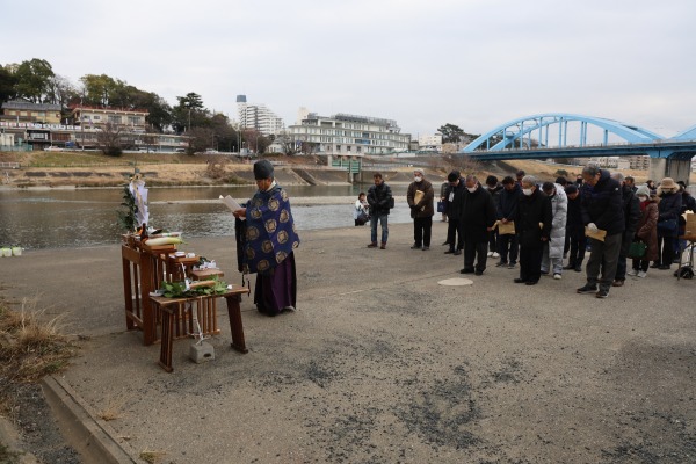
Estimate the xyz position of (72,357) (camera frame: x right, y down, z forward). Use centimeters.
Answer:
(-236, 108, 431)

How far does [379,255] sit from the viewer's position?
10.0 metres

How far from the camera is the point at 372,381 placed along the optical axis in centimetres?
400

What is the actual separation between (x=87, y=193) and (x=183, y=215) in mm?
19594

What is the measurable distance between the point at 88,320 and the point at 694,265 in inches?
399

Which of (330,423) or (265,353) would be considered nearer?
(330,423)

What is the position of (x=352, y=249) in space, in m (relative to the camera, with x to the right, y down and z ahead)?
(0.09, 0.38, 10.76)

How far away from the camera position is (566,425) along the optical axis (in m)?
3.35

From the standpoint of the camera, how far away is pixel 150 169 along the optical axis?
56188mm

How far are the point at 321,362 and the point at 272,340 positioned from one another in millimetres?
730

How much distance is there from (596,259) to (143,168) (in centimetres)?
5603

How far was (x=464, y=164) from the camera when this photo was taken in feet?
254

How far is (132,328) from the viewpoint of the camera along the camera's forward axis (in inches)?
200

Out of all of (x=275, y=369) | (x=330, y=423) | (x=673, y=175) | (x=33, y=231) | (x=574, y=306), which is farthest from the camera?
(x=673, y=175)

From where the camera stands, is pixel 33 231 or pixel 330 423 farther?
pixel 33 231

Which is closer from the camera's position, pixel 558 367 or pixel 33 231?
pixel 558 367

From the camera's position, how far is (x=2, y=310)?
5.17 meters

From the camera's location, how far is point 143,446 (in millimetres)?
3035

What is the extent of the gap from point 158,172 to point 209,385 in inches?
2215

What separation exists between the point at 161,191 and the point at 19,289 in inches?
1589

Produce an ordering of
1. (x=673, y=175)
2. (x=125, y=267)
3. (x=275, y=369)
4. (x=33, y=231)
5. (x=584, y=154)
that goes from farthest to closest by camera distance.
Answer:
1. (x=584, y=154)
2. (x=673, y=175)
3. (x=33, y=231)
4. (x=125, y=267)
5. (x=275, y=369)

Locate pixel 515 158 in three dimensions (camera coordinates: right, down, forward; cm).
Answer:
(2153, -946, 6469)

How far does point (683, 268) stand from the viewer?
8047 millimetres
